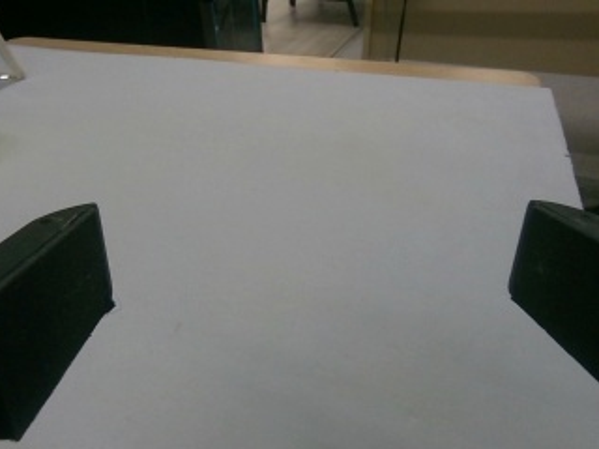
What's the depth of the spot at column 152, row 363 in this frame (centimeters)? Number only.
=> 16.8
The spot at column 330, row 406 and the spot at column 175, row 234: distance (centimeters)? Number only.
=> 13.0
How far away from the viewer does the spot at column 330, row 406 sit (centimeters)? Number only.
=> 15.3
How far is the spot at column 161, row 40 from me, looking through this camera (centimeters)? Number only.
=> 156.8
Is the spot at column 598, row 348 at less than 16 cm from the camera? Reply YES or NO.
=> YES
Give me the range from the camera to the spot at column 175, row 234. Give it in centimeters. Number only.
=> 23.1
